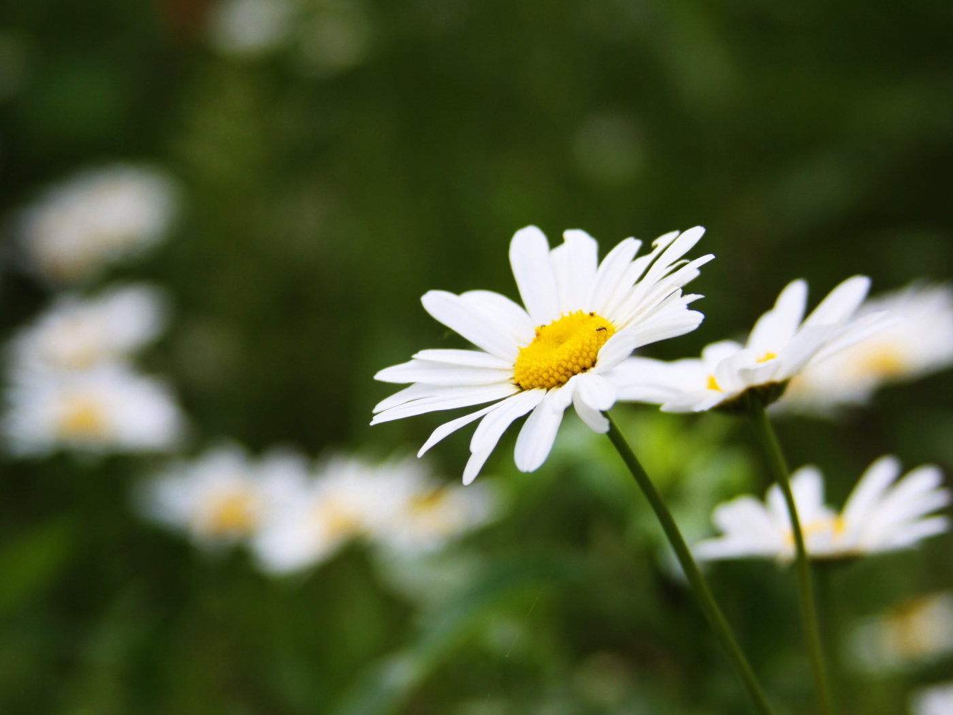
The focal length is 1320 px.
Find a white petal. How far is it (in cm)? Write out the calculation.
Pixel: (447, 402)
Endpoints: (371, 422), (516, 386)
Span in pixels = sqrt((516 - 371)^2 + (422 - 386)^2) = 149 px
Actual span ≈ 1.8 cm
Distance from the camera = focal length * actual span / span in pixels = 1320 * 1.8 / 149 = 15.9 cm
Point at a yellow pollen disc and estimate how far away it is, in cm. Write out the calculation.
Pixel: (561, 350)
Endpoints: (514, 381), (607, 321)
Span in pixels = sqrt((607 - 514)^2 + (381 - 321)^2) = 111 px
Actual span ≈ 1.4 cm
Distance from the camera = focal length * actual span / span in pixels = 1320 * 1.4 / 111 = 16.6 cm
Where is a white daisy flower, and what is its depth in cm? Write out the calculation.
Pixel: (546, 340)
Endpoints: (372, 423), (703, 231)
Span in pixels = sqrt((703 - 372)^2 + (423 - 231)^2) = 383 px
Actual span ≈ 4.9 cm
Distance from the camera = focal length * actual span / span in pixels = 1320 * 4.9 / 383 = 16.9 cm
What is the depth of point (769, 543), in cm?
18.7
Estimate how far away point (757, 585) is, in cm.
25.0
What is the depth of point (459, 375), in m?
0.170
